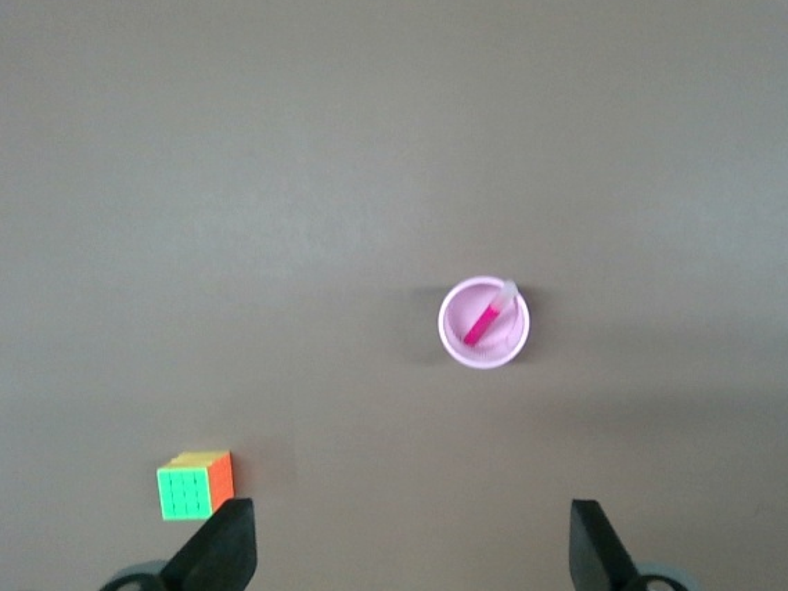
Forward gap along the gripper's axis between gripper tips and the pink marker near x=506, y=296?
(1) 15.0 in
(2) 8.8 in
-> 1
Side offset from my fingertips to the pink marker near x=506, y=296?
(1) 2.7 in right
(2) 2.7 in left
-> 1
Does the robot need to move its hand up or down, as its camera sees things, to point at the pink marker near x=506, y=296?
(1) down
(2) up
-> 2
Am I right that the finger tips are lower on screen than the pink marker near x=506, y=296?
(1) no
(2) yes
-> 2
